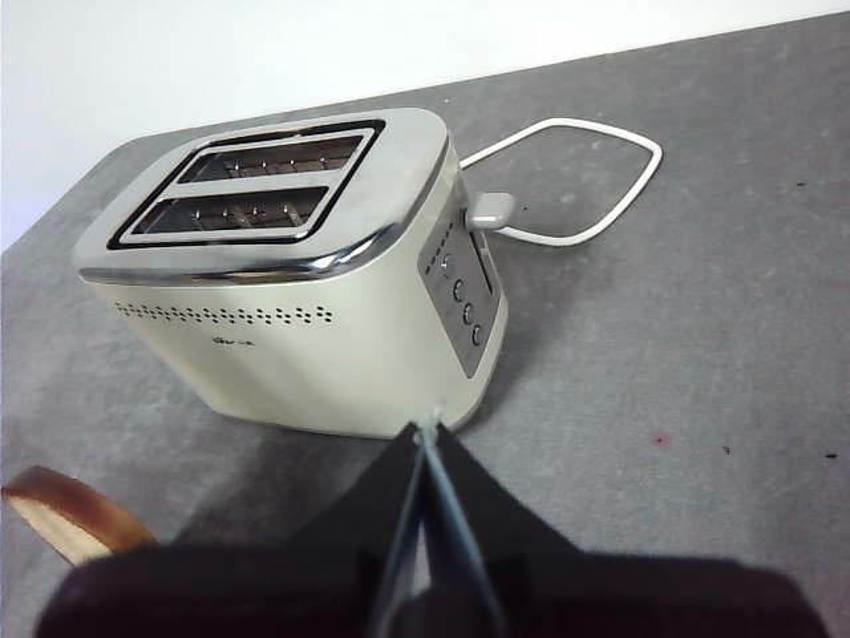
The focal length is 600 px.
How much more forward travel do the fingers need to be level with the toaster? Roughly is fine. Answer: roughly 0.18 metres
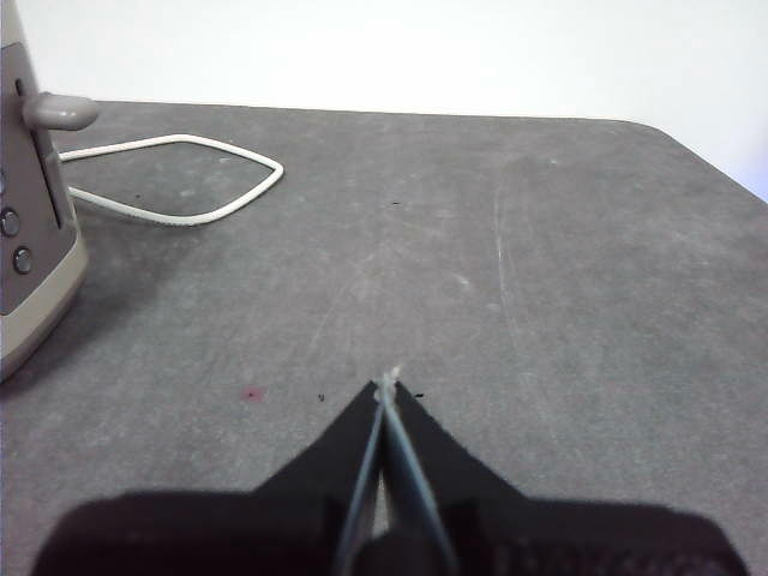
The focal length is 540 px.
How much more forward travel do the fingers need to be level with the toaster? Roughly is fine. Answer: roughly 0.15 metres
